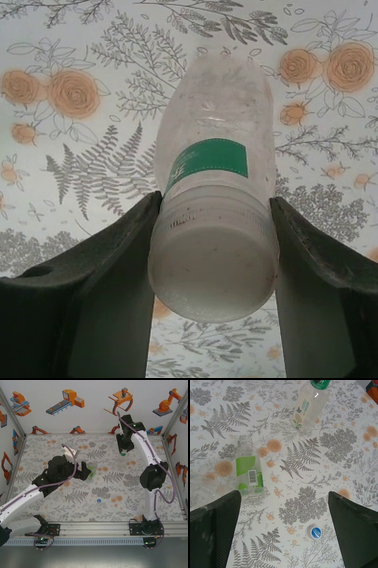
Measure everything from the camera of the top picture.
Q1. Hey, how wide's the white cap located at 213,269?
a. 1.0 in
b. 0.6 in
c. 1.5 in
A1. c. 1.5 in

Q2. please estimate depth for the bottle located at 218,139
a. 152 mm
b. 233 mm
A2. a. 152 mm

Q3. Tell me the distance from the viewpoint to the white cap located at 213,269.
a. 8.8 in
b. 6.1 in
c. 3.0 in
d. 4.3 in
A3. d. 4.3 in

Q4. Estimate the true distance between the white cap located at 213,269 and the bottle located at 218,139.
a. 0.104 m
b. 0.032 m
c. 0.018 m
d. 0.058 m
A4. d. 0.058 m

